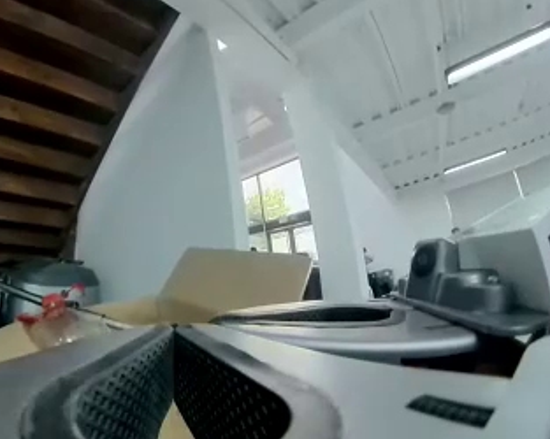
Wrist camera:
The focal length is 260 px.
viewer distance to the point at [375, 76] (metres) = 2.40
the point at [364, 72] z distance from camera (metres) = 2.33
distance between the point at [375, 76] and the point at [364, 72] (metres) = 0.14
